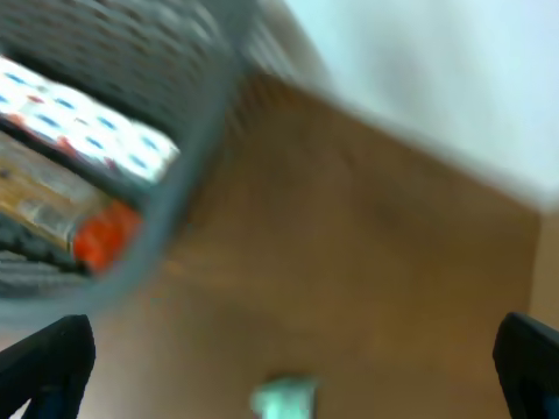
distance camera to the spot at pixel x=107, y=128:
0.445 m
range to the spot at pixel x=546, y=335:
0.074 m
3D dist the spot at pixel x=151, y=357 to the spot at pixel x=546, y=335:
0.471 m
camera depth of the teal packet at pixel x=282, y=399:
0.462 m
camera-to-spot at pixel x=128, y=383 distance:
0.454 m
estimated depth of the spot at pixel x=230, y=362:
0.481 m
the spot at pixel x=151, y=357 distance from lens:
0.466 m
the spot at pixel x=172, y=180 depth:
0.462 m
